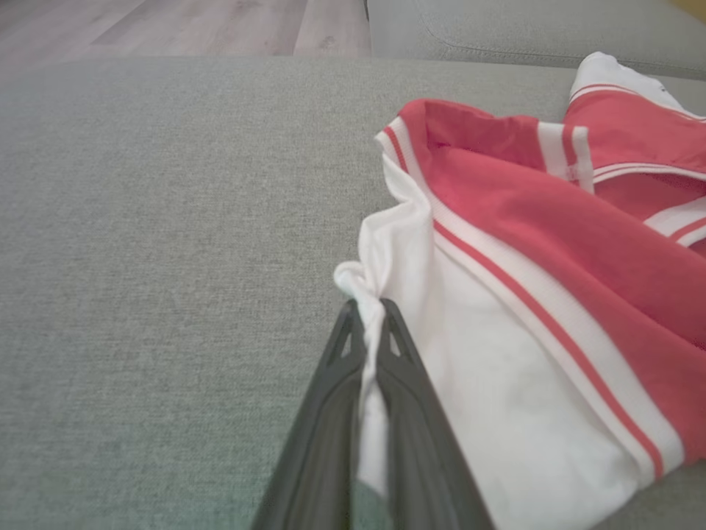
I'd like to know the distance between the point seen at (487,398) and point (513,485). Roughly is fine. 1 inch
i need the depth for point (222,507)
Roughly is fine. 4 inches
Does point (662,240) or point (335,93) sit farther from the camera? point (335,93)
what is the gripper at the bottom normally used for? it's used for grabbing and holding things.
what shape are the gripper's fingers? they're long and tapered, getting narrower toward the tips.
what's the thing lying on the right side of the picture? it's a crumpled piece of red and white fabric, likely a garment.
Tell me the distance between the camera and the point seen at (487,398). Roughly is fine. 4 inches
